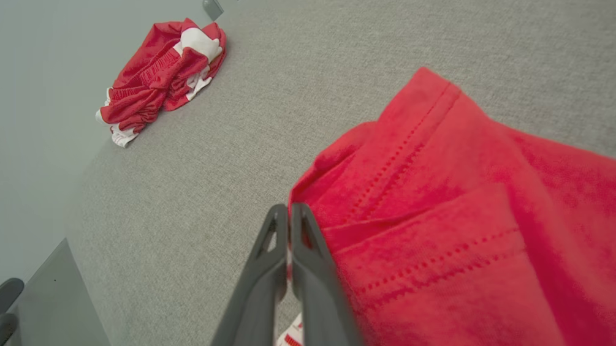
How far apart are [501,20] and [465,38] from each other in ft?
0.09

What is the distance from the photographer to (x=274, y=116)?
0.876ft

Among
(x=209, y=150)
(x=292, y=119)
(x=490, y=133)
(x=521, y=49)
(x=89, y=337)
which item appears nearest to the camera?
(x=490, y=133)

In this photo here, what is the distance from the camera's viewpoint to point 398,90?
0.23 metres

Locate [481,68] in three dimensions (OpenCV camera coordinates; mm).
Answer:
(111, -67, 208)

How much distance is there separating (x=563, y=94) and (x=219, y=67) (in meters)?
0.33

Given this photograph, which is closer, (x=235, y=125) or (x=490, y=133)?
(x=490, y=133)

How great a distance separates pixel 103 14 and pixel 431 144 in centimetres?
94.0

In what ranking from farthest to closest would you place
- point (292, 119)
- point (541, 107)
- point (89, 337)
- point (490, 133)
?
1. point (89, 337)
2. point (292, 119)
3. point (541, 107)
4. point (490, 133)

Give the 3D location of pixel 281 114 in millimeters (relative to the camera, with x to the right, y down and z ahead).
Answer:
(-23, -50, 264)

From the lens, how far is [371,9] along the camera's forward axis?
30.0cm

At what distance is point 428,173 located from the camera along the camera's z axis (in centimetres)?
12.9

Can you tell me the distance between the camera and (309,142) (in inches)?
9.16

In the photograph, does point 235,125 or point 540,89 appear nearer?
point 540,89

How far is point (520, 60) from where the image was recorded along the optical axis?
200 millimetres

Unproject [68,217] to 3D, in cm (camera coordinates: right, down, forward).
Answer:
(-32.8, 6.1, 38.0)

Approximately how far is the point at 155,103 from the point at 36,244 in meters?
0.86

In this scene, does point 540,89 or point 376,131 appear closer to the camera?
point 376,131

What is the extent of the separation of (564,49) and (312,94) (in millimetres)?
165

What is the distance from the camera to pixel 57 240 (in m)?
0.88

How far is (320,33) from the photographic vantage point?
311 millimetres

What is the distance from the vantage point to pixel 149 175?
31.4cm

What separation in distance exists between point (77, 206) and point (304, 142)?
347 millimetres
